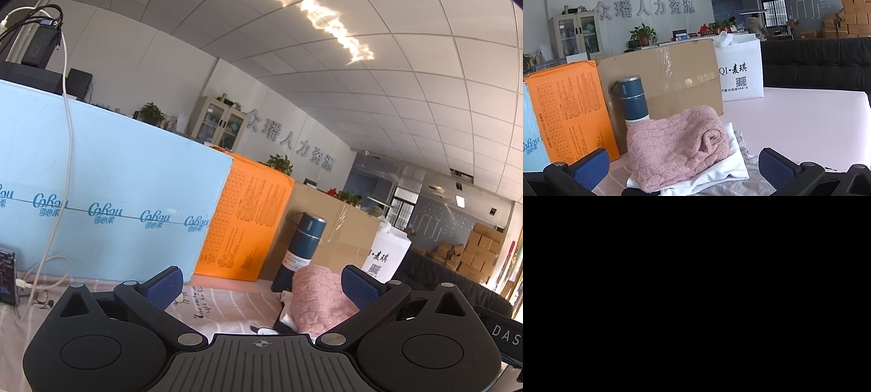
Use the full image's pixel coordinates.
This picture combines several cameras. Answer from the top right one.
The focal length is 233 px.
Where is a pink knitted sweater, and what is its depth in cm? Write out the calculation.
Location: (677, 148)
Edges: (629, 161), (726, 136)
Size in the image = sqrt((726 - 629)^2 + (161 - 136)^2) = 100 px
Real size: about 19.8 cm
Depth = focal length * real size / size in the image = 233 * 19.8 / 100 = 46.1 cm
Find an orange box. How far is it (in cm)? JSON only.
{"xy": [572, 112], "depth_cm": 55.1}
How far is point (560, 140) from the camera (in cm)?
53.3
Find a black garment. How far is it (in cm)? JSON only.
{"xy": [640, 195], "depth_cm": 41.4}
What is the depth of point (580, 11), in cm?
360.1
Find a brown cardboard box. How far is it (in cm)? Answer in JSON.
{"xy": [665, 80], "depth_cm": 71.4}
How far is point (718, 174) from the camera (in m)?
0.414
